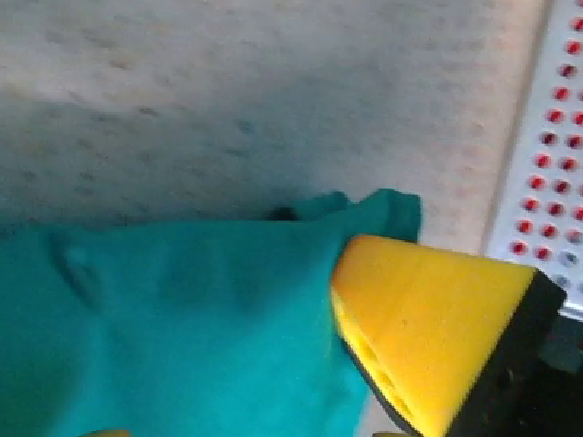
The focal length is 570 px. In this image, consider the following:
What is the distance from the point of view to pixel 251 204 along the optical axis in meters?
0.184

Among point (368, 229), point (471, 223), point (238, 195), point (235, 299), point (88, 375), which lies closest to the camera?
point (88, 375)

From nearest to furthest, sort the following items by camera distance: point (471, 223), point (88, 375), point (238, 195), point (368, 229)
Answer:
point (88, 375) < point (368, 229) < point (238, 195) < point (471, 223)

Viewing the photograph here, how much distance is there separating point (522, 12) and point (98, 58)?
0.308 m

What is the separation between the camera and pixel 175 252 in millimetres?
128

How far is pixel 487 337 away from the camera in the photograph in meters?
0.156

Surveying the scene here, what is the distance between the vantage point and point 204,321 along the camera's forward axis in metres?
0.126

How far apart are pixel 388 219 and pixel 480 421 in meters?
0.063

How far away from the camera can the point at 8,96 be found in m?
0.111

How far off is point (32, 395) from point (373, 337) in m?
0.085

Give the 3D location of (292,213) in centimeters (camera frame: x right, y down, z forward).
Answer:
(0.0, -0.2, 19.9)

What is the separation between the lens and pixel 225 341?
13.2 centimetres

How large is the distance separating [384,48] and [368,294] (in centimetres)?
12.3

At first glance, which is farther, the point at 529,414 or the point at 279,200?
the point at 279,200

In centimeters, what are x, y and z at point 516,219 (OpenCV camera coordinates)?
(14.9, 0.1, 39.2)

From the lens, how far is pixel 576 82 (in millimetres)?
380

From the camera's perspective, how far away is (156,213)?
0.151m

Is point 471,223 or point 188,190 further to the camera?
point 471,223

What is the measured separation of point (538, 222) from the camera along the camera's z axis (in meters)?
0.384

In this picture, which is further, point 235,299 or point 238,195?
point 238,195

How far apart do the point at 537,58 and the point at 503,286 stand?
0.288 metres

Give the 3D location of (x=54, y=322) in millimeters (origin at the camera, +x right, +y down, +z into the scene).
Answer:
(-44, 19, 100)

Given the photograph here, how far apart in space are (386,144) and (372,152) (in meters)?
0.013
